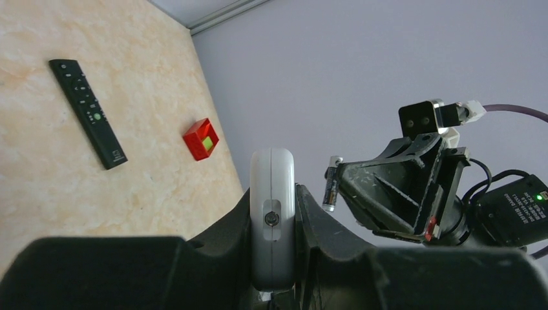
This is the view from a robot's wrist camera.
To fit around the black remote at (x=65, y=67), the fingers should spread 3.3 centimetres.
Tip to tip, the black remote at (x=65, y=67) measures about 15.1 centimetres.
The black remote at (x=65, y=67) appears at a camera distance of 35.2 centimetres.
